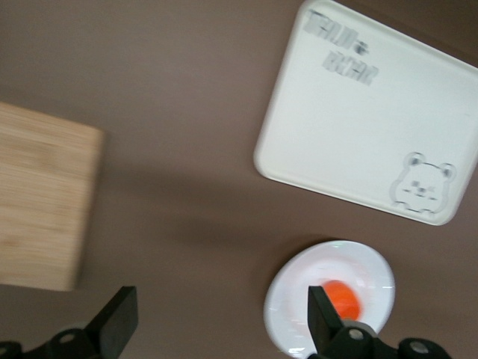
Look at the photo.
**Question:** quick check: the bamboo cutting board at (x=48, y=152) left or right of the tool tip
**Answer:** left

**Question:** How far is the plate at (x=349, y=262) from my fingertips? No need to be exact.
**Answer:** approximately 0.39 m

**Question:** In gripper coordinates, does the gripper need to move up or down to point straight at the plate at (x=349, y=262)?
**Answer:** down

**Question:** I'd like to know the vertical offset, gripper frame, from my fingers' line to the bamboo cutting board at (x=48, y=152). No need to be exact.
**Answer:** 0.08 m up

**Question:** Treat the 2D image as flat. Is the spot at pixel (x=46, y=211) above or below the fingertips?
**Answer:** above

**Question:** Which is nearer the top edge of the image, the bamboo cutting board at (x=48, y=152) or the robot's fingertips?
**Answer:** the bamboo cutting board at (x=48, y=152)

